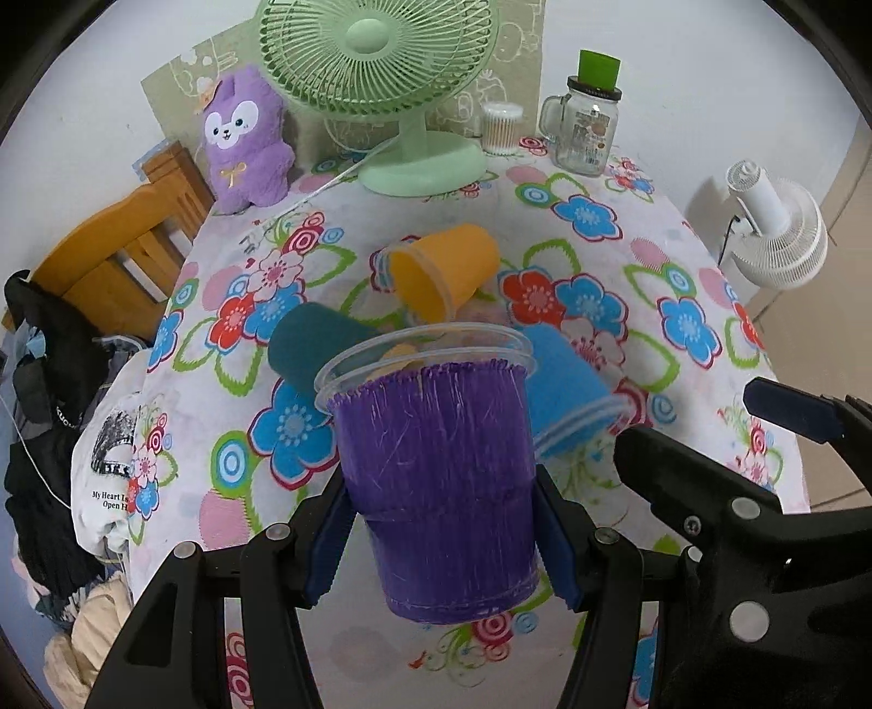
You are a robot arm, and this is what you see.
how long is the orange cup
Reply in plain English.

End to end, the orange cup spans about 9.0 centimeters.

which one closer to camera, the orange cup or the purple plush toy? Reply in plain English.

In this photo, of the orange cup and the purple plush toy, the one closer to the camera is the orange cup.

